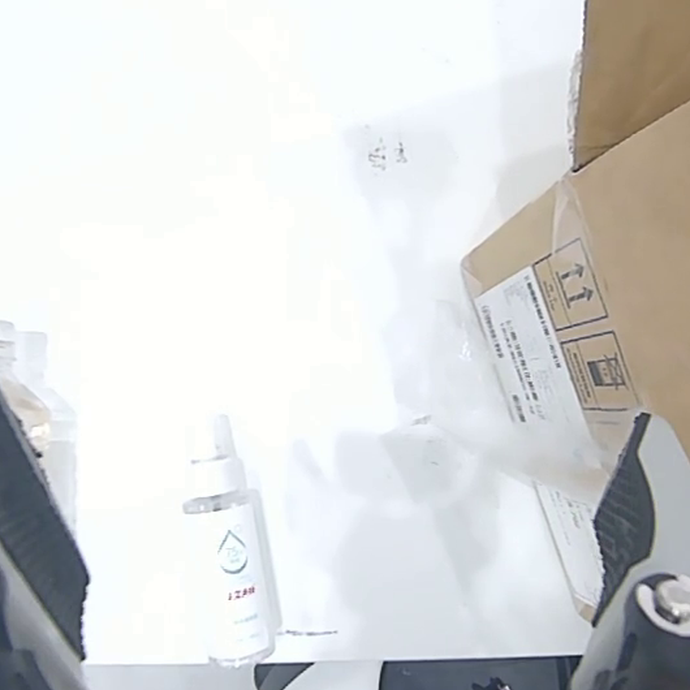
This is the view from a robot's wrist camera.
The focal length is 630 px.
To fit around the small spray bottle at (232,600), the fingers should spread 4.2 cm.
The actual length of the small spray bottle at (232,600) is close to 13.3 cm.
From where the picture was taken, the small spray bottle at (232,600) is about 33.6 cm away.
